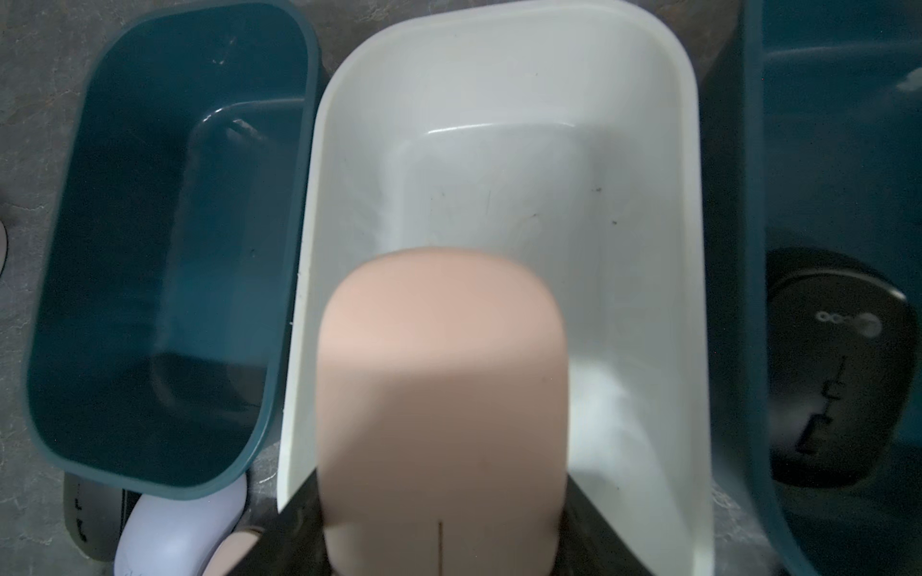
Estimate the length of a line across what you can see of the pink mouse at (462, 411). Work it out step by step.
Real size: about 5.3 cm
Opposite edges: (316, 411), (568, 411)
Size in pixels = 568 - 316 = 252 px
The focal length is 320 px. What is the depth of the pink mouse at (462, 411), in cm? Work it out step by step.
Depth = focal length * real size / size in pixels = 320 * 5.3 / 252 = 6.7 cm
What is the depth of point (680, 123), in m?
0.126
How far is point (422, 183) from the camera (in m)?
0.201
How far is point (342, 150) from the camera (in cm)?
15.8
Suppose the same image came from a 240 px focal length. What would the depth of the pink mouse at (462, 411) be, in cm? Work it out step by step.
Depth = focal length * real size / size in pixels = 240 * 5.3 / 252 = 5.0 cm
